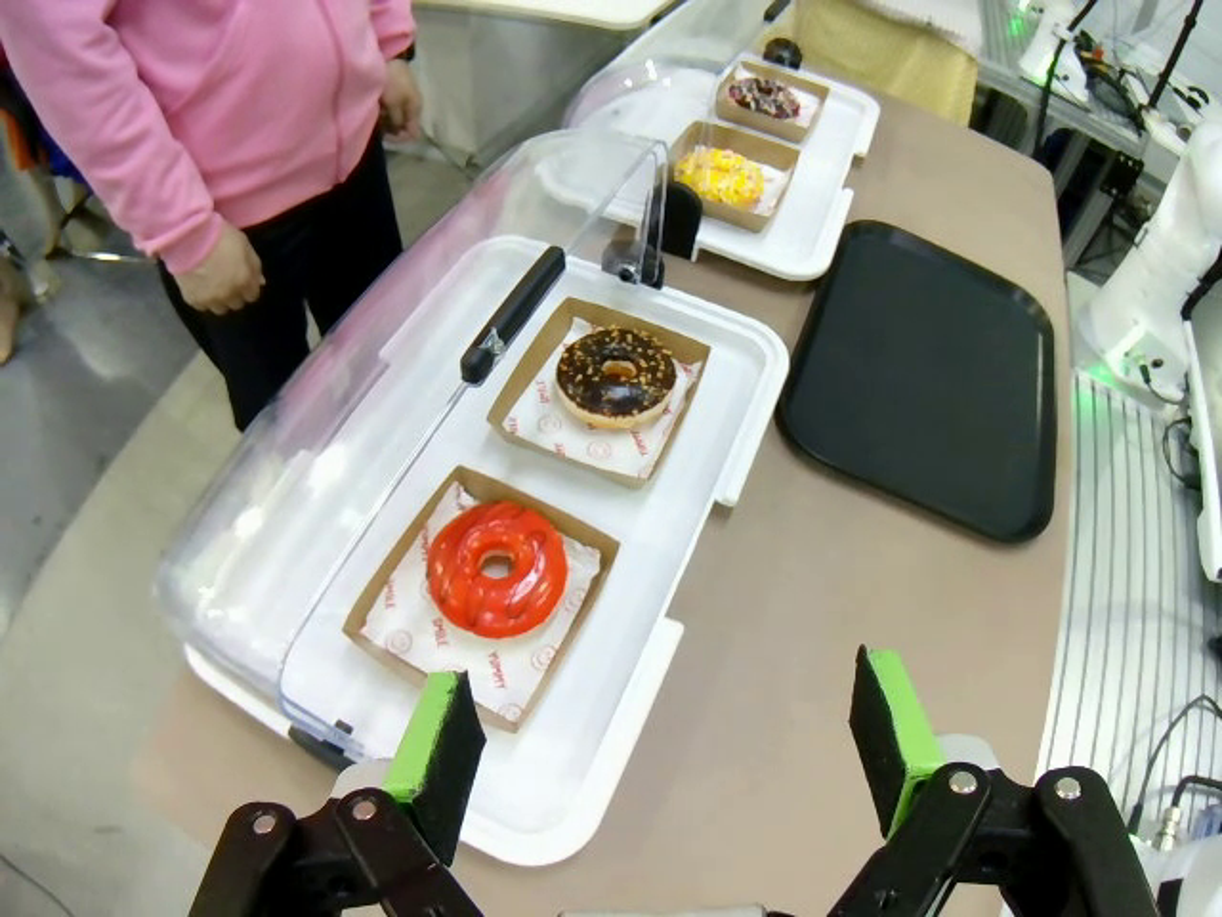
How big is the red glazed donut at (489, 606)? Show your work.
Actual size ≈ 8.8 cm
Edges: (428, 569), (566, 569)
Size in the image = 566 - 428 = 138 px
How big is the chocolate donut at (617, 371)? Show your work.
Actual size ≈ 9.2 cm
Edges: (556, 373), (674, 382)
Size in the image = √((674 - 556)² + (382 - 373)²) = 118 px
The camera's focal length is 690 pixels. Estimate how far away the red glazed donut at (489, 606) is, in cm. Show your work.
Distance from the camera = focal length · actual size / size in the image = 690 · 8.8 / 138 = 44.0 cm
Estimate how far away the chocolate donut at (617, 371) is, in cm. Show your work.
Distance from the camera = focal length · actual size / size in the image = 690 · 9.2 / 118 = 53.8 cm
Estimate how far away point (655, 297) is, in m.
0.588
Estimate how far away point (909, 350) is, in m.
0.613
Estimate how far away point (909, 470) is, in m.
0.542
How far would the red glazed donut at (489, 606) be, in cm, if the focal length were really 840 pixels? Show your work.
Distance from the camera = focal length · actual size / size in the image = 840 · 8.8 / 138 = 53.6 cm
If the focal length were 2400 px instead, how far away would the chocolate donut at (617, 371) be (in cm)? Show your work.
Distance from the camera = focal length · actual size / size in the image = 2400 · 9.2 / 118 = 187.1 cm
